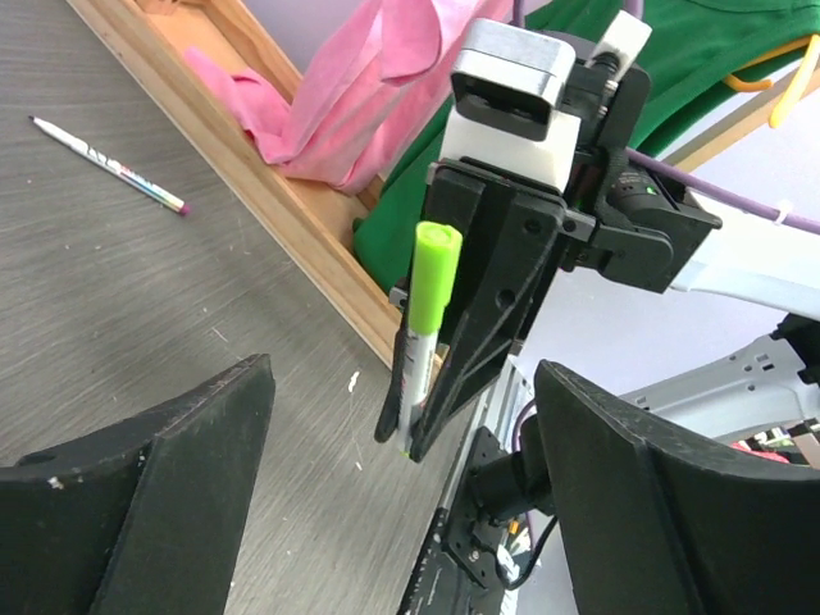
The camera sees the pen @ [78, 146] at a depth of 40.4 centimeters.
The span of the green cap @ [437, 253] from edge to edge is 1.2 centimeters.
From the viewpoint of this photo, the green cap @ [437, 253] is 13.8 centimeters away.
